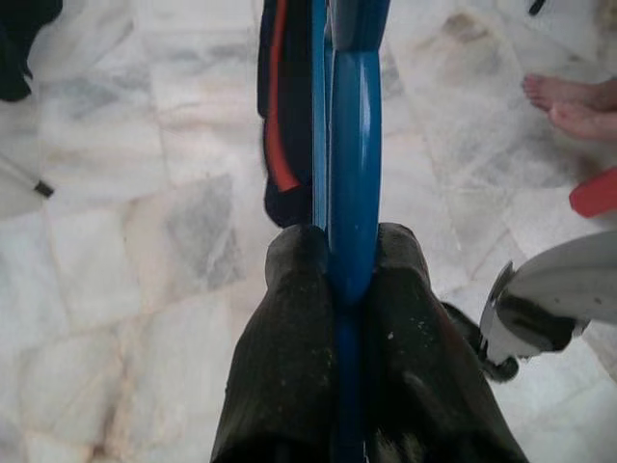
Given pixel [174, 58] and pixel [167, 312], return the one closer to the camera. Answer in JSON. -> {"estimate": "pixel [167, 312]"}
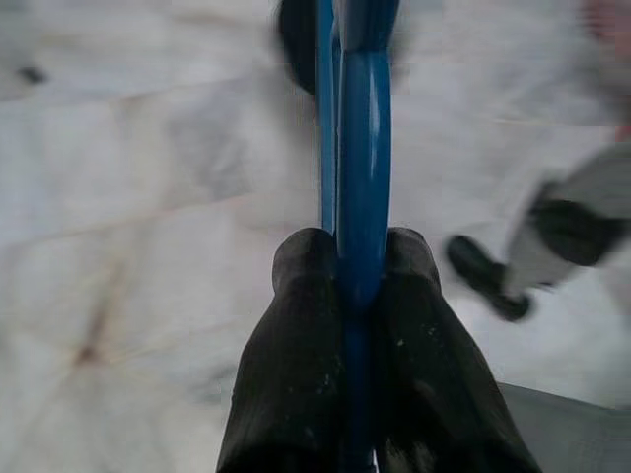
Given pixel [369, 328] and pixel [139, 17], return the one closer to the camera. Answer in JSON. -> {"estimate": "pixel [369, 328]"}
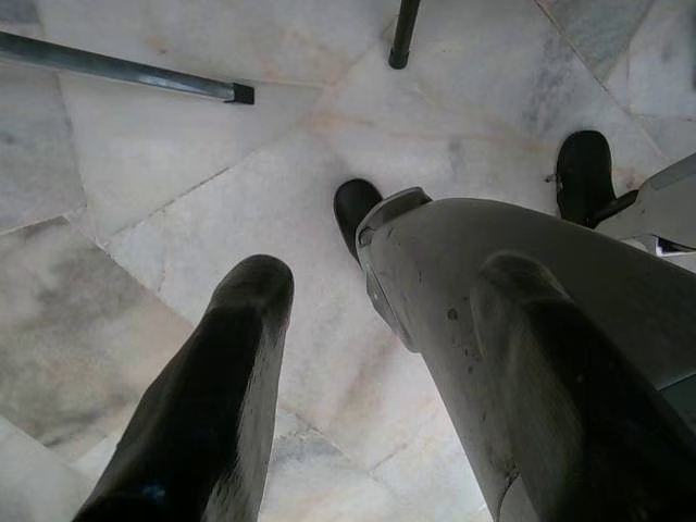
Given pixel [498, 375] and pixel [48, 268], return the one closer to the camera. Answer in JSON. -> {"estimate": "pixel [498, 375]"}
